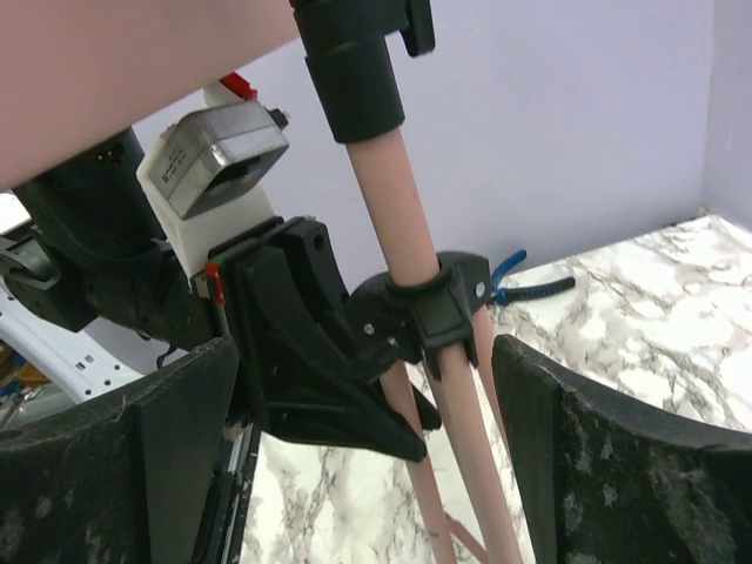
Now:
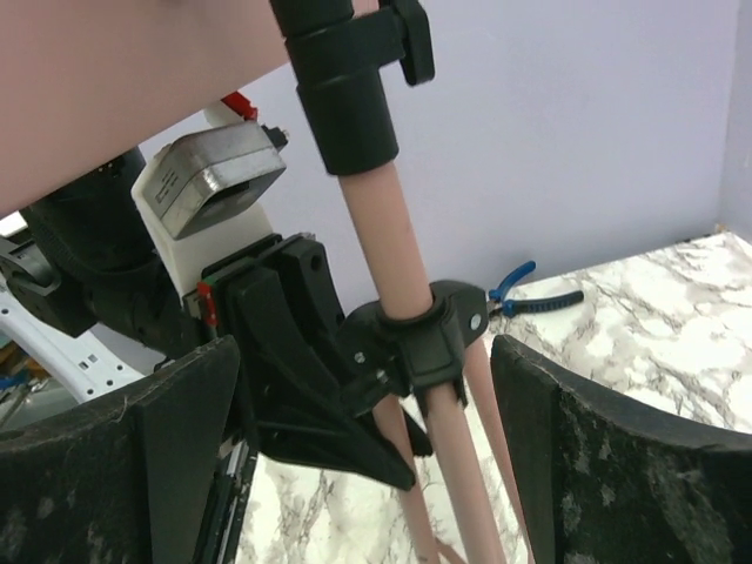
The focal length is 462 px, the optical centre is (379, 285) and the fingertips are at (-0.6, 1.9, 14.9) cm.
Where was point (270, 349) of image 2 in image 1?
[280, 326]
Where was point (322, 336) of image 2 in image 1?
[328, 314]
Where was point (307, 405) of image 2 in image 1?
[316, 383]
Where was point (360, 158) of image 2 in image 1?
[367, 124]
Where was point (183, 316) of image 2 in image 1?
[192, 297]
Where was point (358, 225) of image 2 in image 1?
[366, 192]
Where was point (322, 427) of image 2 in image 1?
[331, 404]
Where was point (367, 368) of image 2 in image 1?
[377, 337]
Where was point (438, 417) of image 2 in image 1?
[449, 379]
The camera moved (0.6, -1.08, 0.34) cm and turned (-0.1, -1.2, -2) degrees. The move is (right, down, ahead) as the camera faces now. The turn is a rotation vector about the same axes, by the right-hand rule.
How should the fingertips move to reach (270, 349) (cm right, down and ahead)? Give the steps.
Match in image 1: (280, 326)
Lens distortion: small
With the camera's turn undone = (280, 326) rotated by (0.1, 1.2, 2) degrees = (289, 322)
Disparity in y = 322 − 349 = -27 px
Pixels from centre = 322 − 285 = 37 px
Depth = (focal length × move down − pixels from centre × move ahead) ÷ disparity = (462 × (-1.08) − 37 × 0.34) ÷ (-27) = (-498.96 − 12.58) ÷ (-27) = -511.54 ÷ (-27) = 18.9 cm
Right of the camera = (x − centre x) × depth ÷ focal length = (270 − 379) × 18.9 ÷ 462 = -4.5 cm
Down from the camera = (y − centre y) × depth ÷ focal length = (349 − 285) × 18.9 ÷ 462 = 2.6 cm
From the fingertips = (right, down, depth) − fingertips = (-4.5, 2.6, 18.9) − (-0.6, 1.9, 14.9) = (-3.9, 0.7, 4.0) cm
Between the fingers? no
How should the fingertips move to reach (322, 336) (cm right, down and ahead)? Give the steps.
Match in image 1: (328, 314)
Lens distortion: small
With the camera's turn undone = (328, 314) rotated by (0.1, 1.2, 2) degrees = (337, 312)
Disparity in y = 312 − 336 = -24 px
Pixels from centre = 312 − 285 = 27 px
Depth = (focal length × move down − pixels from centre × move ahead) ÷ disparity = (462 × (-1.08) − 27 × 0.34) ÷ (-24) = (-498.96 − 9.18) ÷ (-24) = -508.14 ÷ (-24) = 21.2 cm
Right of the camera = (x − centre x) × depth ÷ focal length = (322 − 379) × 21.2 ÷ 462 = -2.6 cm
Down from the camera = (y − centre y) × depth ÷ focal length = (336 − 285) × 21.2 ÷ 462 = 2.3 cm
From the fingertips = (right, down, depth) − fingertips = (-2.6, 2.3, 21.2) − (-0.6, 1.9, 14.9) = (-2.0, 0.4, 6.3) cm
Between the fingers? no
